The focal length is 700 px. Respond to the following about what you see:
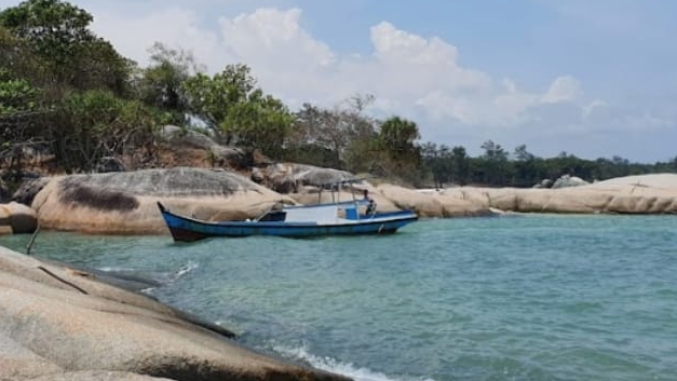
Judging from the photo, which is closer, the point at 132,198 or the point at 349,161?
the point at 132,198

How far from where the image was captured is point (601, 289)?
11587 millimetres

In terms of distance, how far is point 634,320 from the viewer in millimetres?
9125

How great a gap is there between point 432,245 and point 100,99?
1887 cm

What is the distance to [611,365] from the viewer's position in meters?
6.98

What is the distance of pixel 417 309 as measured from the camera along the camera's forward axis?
992 centimetres

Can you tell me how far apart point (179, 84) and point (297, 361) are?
39.4 metres

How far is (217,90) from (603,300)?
35.0 m

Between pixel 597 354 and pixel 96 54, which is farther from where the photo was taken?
pixel 96 54

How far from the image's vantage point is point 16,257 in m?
6.71

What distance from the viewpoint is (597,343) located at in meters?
7.84

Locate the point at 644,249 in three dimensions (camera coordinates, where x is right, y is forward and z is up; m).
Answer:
(7.59, 18.02, -1.48)

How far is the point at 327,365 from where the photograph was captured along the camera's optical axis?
7123 mm

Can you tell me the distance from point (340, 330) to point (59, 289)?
3.76 metres

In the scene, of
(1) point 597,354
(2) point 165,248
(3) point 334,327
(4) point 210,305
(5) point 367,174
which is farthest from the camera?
(5) point 367,174

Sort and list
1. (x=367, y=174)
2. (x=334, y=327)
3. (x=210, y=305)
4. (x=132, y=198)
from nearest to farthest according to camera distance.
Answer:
(x=334, y=327) < (x=210, y=305) < (x=132, y=198) < (x=367, y=174)

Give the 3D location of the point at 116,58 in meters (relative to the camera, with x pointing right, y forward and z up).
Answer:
(-11.25, 35.07, 6.66)

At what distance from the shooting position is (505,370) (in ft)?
22.4

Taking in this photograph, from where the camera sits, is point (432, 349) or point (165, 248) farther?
point (165, 248)

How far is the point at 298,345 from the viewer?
7.84 meters

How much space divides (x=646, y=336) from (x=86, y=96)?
28566 mm

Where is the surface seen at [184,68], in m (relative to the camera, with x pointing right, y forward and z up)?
(-8.30, 37.43, 6.55)

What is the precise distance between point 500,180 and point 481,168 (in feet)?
6.47
